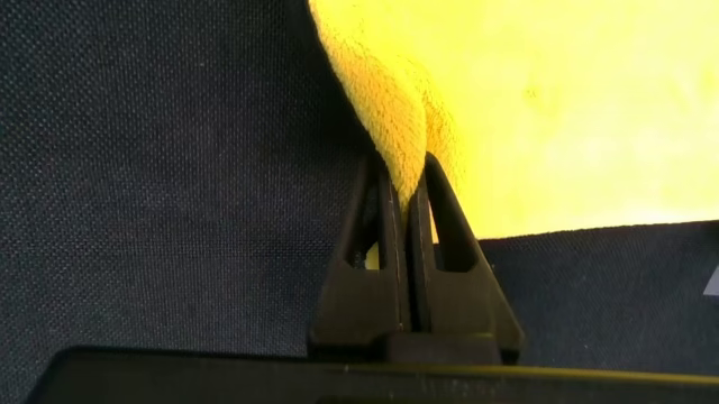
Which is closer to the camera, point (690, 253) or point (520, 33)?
point (520, 33)

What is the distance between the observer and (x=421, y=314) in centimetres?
8.1

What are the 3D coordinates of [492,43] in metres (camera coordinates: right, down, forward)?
(0.055, -0.061, 0.141)

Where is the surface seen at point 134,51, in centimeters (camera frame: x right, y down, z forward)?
(-7.0, -4.8, 11.5)

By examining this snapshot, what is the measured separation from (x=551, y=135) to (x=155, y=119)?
0.519 feet

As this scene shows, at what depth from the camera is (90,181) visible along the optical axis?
12.1 centimetres

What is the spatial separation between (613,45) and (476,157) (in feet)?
0.25

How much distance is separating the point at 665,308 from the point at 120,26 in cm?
29.3

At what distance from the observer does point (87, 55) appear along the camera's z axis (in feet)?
0.37

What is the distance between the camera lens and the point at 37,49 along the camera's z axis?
109 mm

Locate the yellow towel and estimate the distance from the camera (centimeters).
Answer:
[563,101], 15.6 centimeters

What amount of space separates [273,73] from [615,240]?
182 millimetres

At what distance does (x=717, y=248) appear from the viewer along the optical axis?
203 mm

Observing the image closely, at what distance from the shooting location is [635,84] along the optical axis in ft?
0.52

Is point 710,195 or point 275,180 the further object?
point 710,195

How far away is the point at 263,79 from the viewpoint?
4.96 inches

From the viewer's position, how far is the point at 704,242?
0.652 feet

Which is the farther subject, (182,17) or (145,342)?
(145,342)
